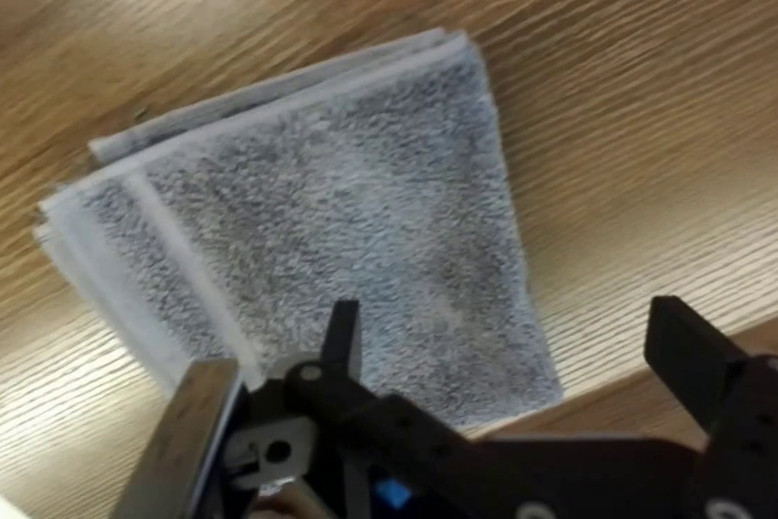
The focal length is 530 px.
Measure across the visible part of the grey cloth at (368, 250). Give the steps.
True size ~ 14.9 cm
Edges: (148, 310), (513, 212)
Size in pixels = sqrt((513 - 148)**2 + (310 - 212)**2) = 378 px
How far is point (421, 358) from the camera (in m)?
0.228
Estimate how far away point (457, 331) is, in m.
0.223
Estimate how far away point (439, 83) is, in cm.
16.8
